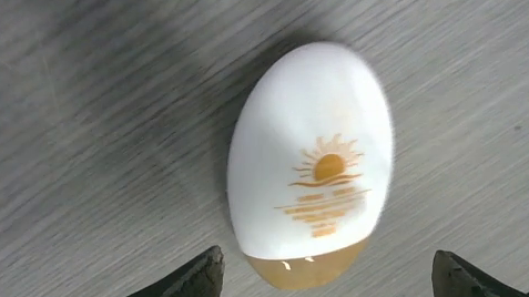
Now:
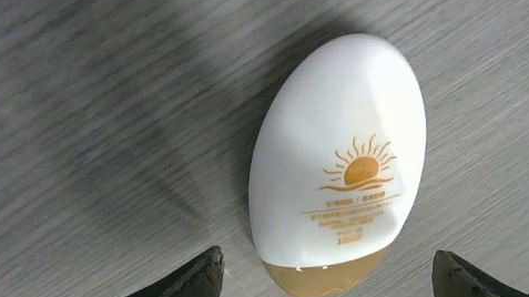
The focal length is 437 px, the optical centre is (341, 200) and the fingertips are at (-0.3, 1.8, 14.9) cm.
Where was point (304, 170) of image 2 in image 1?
[275, 168]
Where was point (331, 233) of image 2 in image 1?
[305, 226]
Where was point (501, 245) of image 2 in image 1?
[491, 243]
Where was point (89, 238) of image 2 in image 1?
[85, 232]
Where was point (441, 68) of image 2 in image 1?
[408, 71]
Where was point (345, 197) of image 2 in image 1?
[316, 193]
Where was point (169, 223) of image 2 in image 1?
[157, 218]
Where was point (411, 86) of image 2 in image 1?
[373, 89]
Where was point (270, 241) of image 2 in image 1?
[249, 235]
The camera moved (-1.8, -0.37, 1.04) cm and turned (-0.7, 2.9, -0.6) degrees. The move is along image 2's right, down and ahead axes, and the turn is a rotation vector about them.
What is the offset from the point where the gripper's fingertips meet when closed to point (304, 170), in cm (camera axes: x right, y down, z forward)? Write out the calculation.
Same point in image 1: (275, 168)
Lens distortion: small
With the camera's turn undone = (275, 168) rotated by (0.7, -2.9, 0.6) degrees = (252, 162)
Parallax in x = 252 − 304 = -52 px
Pixels from centre = 252 − 341 = -89 px
Depth = (focal length × move right − pixels from centre × move ahead) / parallax = (437 × (-1.8) − (-89) × 1.04) / (-52) = (-786.6 − (-92.56)) / (-52) = -694.04 / (-52) = 13.3 cm
Right of the camera = (x − centre x) × depth / focal length = (304 − 341) × 13.3 / 437 = -1.1 cm
Down from the camera = (y − centre y) × depth / focal length = (170 − 200) × 13.3 / 437 = -0.9 cm
Offset = (right, down, depth) − fingertips = (-1.1, -0.9, 13.3) − (-0.3, 1.8, 14.9) = (-0.8, -2.7, -1.6) cm
Would the fingertips close on that exact spot? no
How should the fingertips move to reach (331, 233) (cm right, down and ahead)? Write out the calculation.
Same point in image 1: (305, 226)
Lens distortion: small
With the camera's turn undone = (305, 226) rotated by (0.7, -2.9, 0.6) degrees = (282, 220)
Parallax in x = 282 − 331 = -49 px
Pixels from centre = 282 − 341 = -59 px
Depth = (focal length × move right − pixels from centre × move ahead) / parallax = (437 × (-1.8) − (-59) × 1.04) / (-49) = (-786.6 − (-61.36)) / (-49) = -725.24 / (-49) = 14.8 cm
Right of the camera = (x − centre x) × depth / focal length = (331 − 341) × 14.8 / 437 = -0.3 cm
Down from the camera = (y − centre y) × depth / focal length = (233 − 200) × 14.8 / 437 = 1.1 cm
Offset = (right, down, depth) − fingertips = (-0.3, 1.1, 14.8) − (-0.3, 1.8, 14.9) = (0.0, -0.7, -0.1) cm
Would the fingertips close on that exact spot? yes
